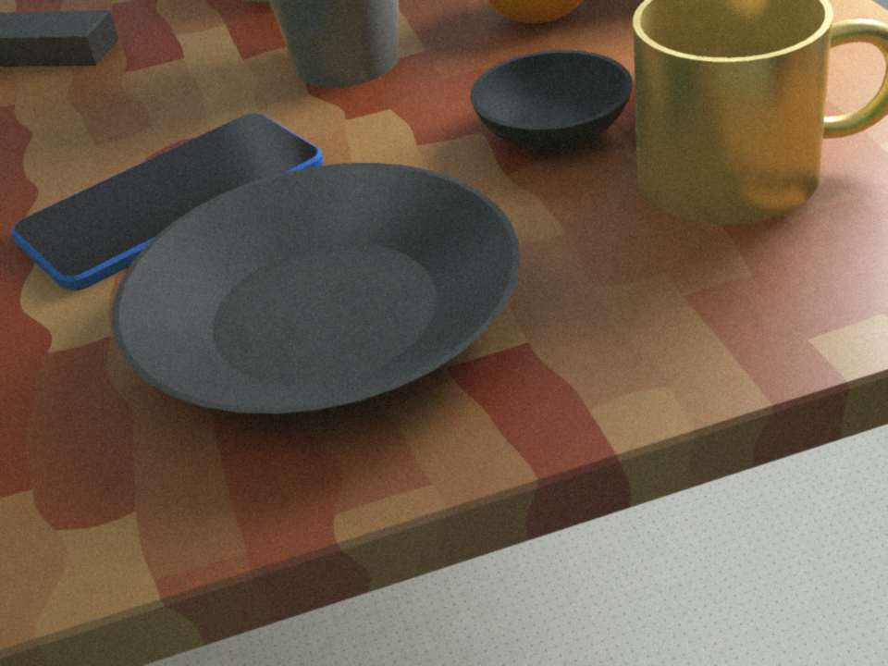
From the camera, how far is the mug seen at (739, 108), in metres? 0.513 m
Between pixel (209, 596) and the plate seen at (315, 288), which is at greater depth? the plate seen at (315, 288)
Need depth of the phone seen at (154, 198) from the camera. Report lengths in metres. 0.613 m
